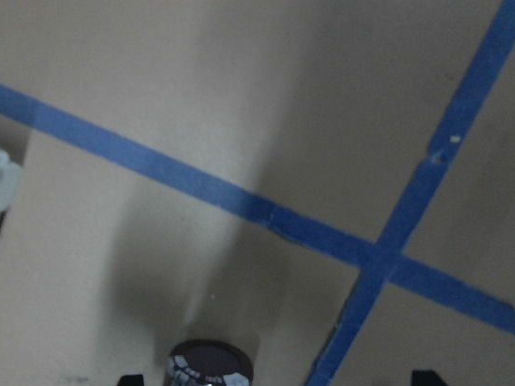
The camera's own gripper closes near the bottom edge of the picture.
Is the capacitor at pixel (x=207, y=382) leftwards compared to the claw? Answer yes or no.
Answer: Yes.
